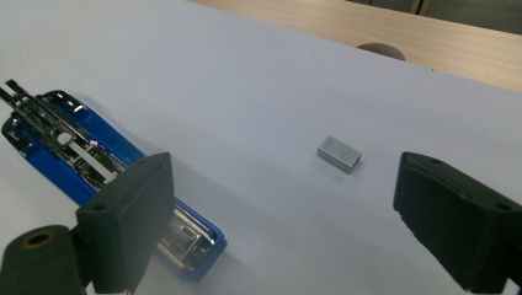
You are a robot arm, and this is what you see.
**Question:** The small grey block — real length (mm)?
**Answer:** 24

